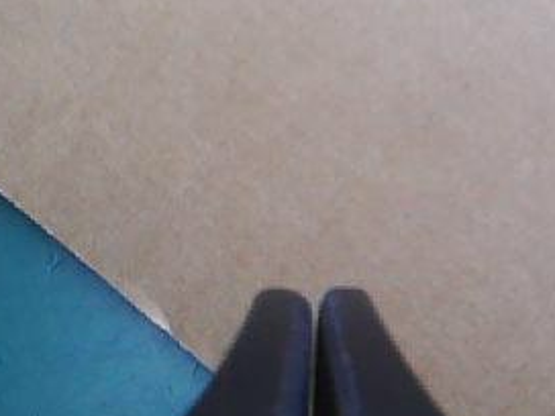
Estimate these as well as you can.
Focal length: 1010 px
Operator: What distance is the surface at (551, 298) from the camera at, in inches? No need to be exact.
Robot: It's roughly 9 inches from the lens.
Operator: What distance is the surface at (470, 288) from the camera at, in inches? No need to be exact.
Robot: It's roughly 9 inches from the lens.
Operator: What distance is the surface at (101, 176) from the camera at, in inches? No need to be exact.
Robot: It's roughly 9 inches from the lens.
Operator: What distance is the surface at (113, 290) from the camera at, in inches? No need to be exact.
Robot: It's roughly 9 inches from the lens.
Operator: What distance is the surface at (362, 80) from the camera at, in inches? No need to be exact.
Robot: It's roughly 9 inches from the lens.
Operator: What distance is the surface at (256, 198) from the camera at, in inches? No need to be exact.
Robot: It's roughly 9 inches from the lens.
